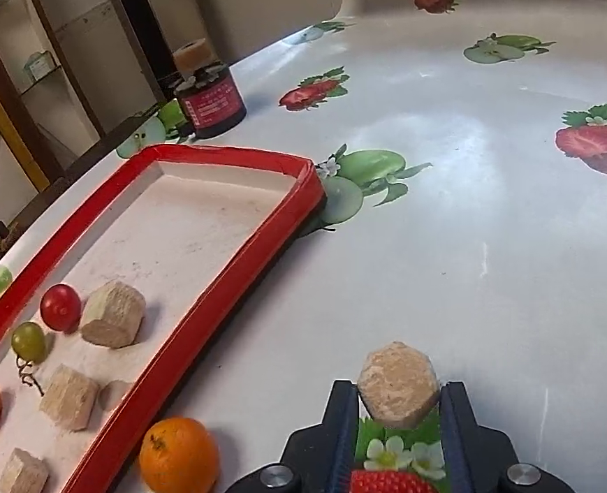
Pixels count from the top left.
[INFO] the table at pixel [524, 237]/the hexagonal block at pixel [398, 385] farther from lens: the table
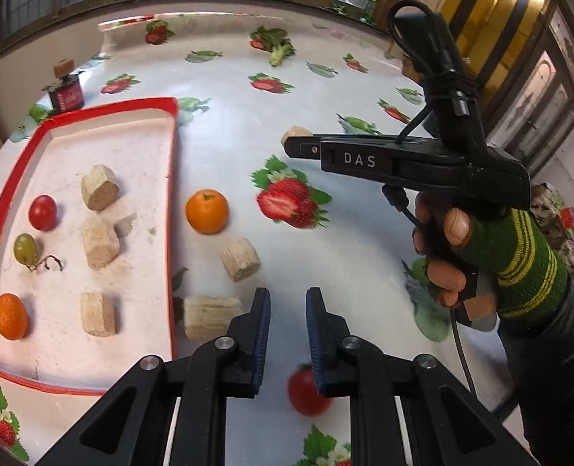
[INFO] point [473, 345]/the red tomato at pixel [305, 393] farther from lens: point [473, 345]
